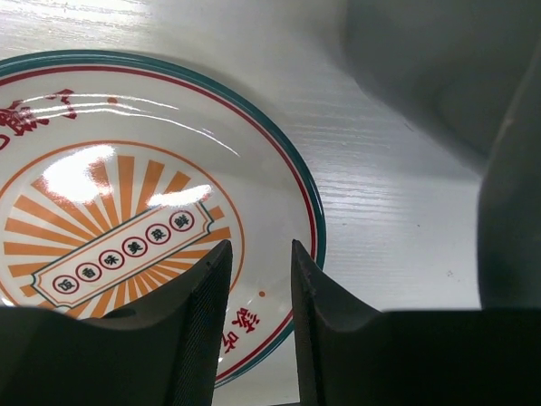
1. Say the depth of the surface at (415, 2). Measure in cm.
16.3
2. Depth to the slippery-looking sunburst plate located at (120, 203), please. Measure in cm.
17.3
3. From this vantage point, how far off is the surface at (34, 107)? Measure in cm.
14.2
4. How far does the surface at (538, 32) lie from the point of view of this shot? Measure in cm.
18.0
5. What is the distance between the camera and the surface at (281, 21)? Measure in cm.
15.5
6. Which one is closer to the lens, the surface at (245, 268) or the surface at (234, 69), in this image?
surface at (234, 69)
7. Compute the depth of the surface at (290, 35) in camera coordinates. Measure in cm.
15.9
